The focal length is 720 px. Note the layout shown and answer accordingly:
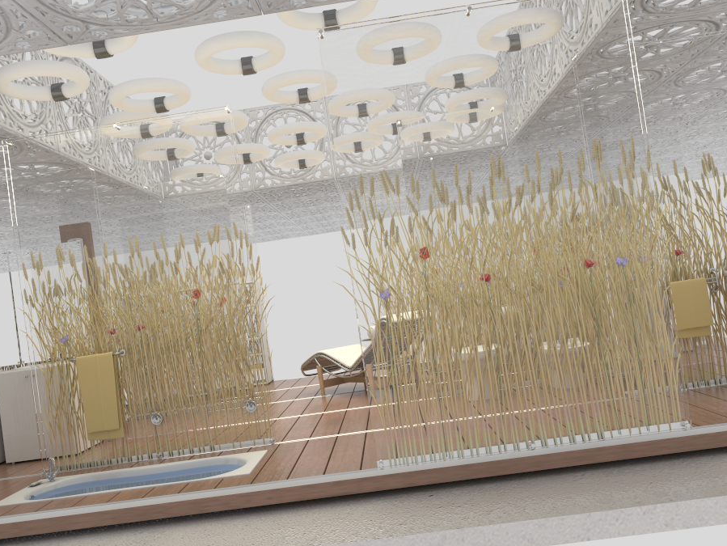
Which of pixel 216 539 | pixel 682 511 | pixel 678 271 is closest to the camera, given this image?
pixel 682 511

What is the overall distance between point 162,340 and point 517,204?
290 cm

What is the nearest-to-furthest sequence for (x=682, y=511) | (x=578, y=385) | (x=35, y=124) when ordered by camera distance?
(x=682, y=511)
(x=578, y=385)
(x=35, y=124)

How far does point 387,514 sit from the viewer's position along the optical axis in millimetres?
3817

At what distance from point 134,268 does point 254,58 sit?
6.52 feet

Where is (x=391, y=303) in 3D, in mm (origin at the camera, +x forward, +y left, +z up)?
(4161, -164, -178)

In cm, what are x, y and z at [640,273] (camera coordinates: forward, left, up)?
(412, -159, 0)

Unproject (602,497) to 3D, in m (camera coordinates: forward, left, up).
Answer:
(3.63, -1.21, -1.13)

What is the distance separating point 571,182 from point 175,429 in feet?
11.1

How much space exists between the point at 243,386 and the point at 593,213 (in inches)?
112

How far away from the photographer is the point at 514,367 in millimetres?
4125

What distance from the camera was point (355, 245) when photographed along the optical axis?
4181 mm

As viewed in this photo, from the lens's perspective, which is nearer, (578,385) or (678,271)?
(578,385)

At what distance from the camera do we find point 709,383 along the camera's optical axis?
17.4 ft

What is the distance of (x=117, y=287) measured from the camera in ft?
18.0

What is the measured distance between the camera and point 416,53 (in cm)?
421

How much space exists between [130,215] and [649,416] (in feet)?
12.8

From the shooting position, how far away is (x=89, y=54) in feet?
16.9

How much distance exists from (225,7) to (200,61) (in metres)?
1.45

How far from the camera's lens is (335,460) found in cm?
455

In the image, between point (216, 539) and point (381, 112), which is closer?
point (216, 539)

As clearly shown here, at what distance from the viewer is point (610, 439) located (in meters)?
4.12

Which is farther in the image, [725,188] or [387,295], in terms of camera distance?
[725,188]
